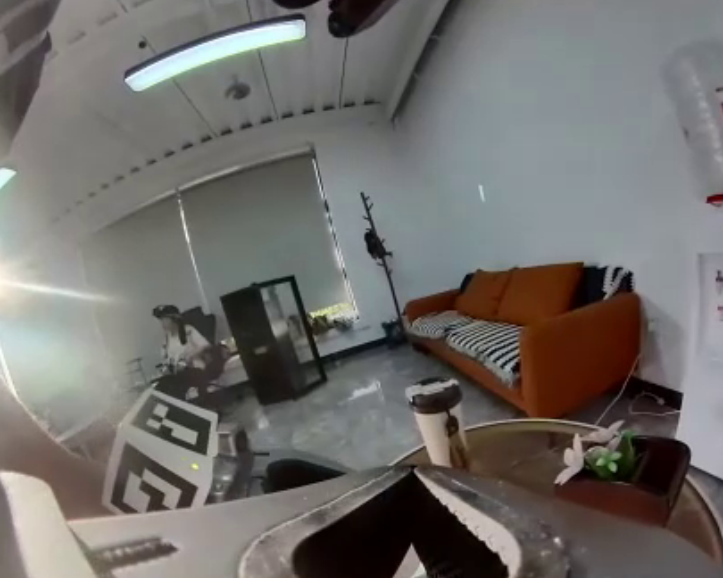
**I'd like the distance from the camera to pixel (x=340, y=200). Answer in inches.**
Pixel (x=340, y=200) sits about 125.7 in away.

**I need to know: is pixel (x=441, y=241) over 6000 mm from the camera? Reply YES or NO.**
NO

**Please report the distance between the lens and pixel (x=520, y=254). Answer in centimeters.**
It's roughly 160.8 cm from the lens.

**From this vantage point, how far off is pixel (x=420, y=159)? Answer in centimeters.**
About 278.5 cm from the camera.

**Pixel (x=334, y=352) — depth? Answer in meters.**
Estimated at 3.208 m.

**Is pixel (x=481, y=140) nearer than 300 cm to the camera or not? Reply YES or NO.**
YES

